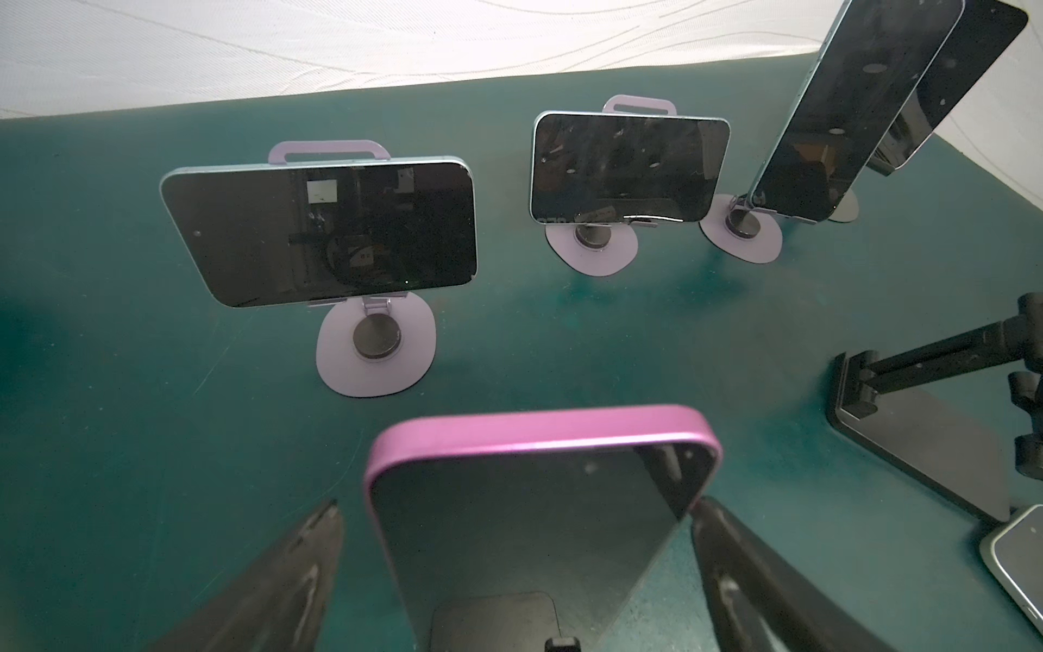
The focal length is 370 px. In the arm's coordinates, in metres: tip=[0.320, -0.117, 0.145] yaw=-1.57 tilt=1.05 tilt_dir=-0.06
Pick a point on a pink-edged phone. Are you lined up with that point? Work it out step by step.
Pink-edged phone: at (542, 508)
Going straight down, the gripper lands at: (512, 523)
Gap right in the picture ≈ 0.004 m
Gap up in the picture ≈ 0.001 m
Picture right, in the arm's axes = (cos(yaw), sin(yaw)) = (cos(-1.57), sin(-1.57)) = (0.001, -1.000)
Picture up, in the arm's axes = (-sin(yaw), cos(yaw)) = (1.000, 0.001)
Move = gap right × picture right + gap up × picture up = 0.004 × (0.001, -1.000) + 0.001 × (1.000, 0.001) = (0.001, -0.004) m
Goal = tip + move = (0.320, -0.117) + (0.001, -0.004) = (0.321, -0.121) m
Distance to move = √(0.001² + (-0.004)²) = 0.004 m
Lined up (within 0.02 m)? 0.004 < 0.02, so yes
